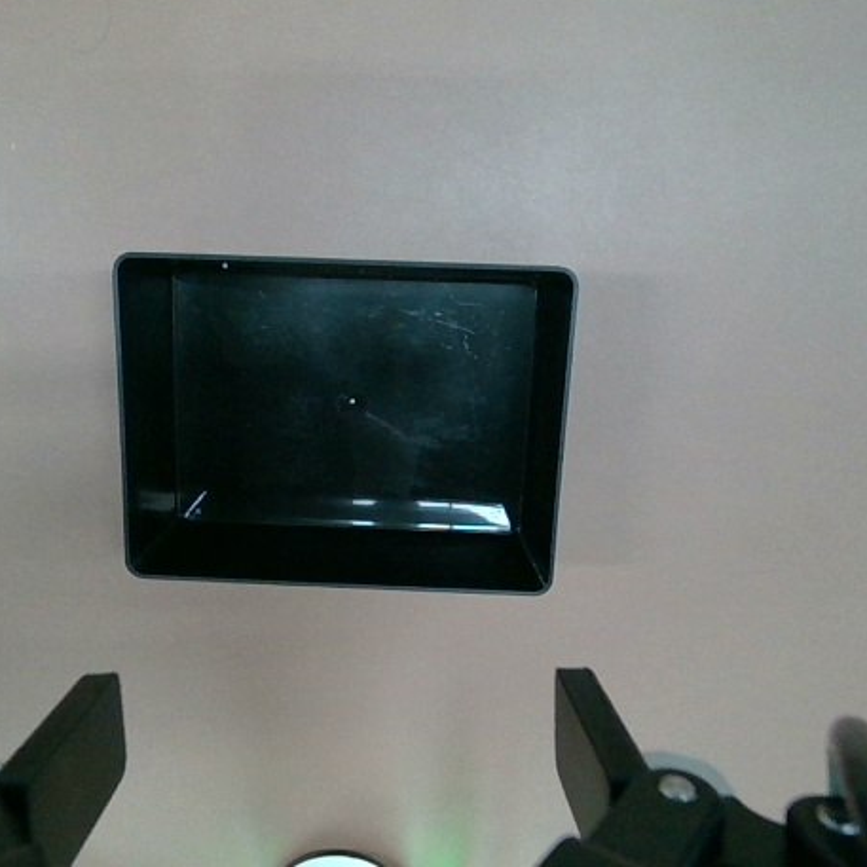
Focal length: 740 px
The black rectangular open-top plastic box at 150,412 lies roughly 17.2 inches from the fingertips.
